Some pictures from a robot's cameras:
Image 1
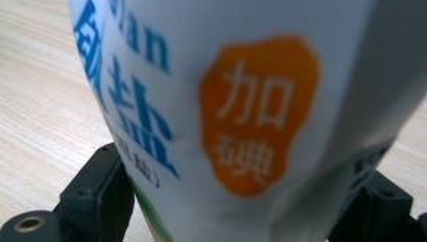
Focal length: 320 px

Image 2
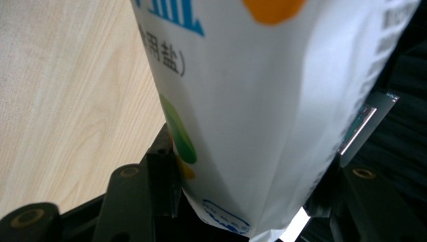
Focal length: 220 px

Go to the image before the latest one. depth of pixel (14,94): 190 mm
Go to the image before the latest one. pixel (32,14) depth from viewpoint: 256 mm
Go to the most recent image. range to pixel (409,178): 1680 mm
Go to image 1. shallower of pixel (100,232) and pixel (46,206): pixel (100,232)
